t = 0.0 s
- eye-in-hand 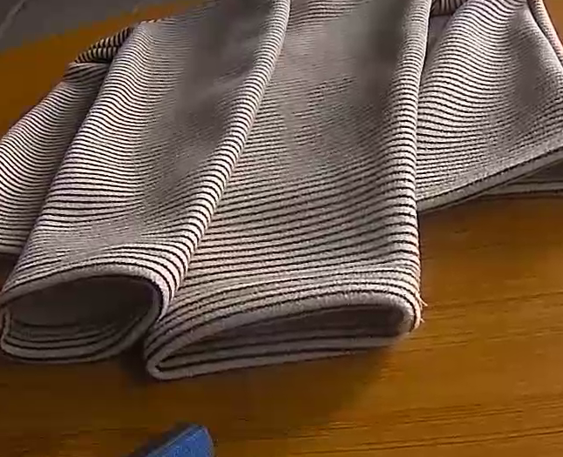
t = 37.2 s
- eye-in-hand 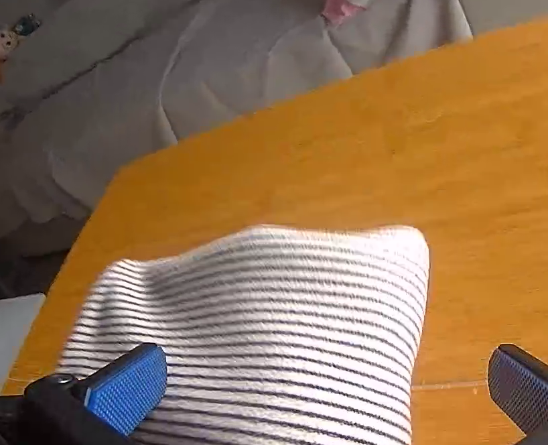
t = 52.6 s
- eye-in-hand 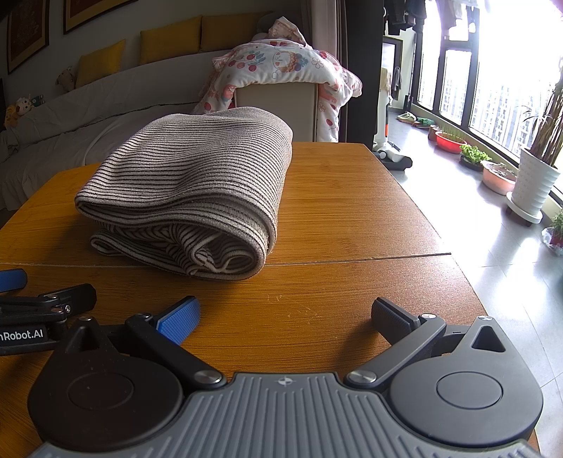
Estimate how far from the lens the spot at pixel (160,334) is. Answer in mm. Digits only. 80
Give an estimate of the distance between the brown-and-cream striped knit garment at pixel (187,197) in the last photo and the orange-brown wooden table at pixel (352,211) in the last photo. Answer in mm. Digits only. 152
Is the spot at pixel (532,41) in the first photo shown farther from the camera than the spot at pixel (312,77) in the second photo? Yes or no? no
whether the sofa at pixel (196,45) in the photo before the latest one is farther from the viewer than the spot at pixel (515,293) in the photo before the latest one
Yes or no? yes
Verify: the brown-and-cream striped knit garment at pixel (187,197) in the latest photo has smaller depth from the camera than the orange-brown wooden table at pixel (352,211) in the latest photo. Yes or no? yes
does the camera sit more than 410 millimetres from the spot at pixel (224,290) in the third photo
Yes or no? no
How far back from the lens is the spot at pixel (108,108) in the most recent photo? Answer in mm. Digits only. 1173
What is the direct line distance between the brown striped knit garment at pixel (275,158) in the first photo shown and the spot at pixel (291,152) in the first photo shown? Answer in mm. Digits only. 8
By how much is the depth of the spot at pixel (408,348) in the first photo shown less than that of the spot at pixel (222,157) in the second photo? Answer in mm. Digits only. 225
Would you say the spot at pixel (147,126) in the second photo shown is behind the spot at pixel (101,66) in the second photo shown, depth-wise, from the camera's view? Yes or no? no
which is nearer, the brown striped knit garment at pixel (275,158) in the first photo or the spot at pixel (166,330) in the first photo spot at pixel (166,330) in the first photo
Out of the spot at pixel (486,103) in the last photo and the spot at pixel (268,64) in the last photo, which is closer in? spot at pixel (268,64) in the last photo
